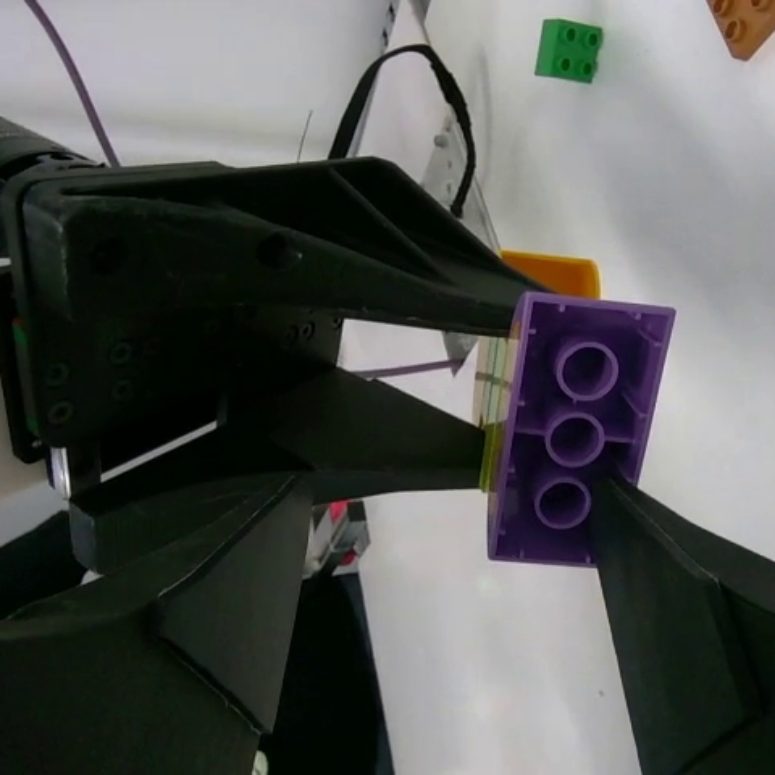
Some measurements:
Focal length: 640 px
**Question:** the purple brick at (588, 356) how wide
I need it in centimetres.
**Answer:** 3.2 cm.

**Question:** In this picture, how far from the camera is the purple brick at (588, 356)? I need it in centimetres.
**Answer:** 13.6 cm.

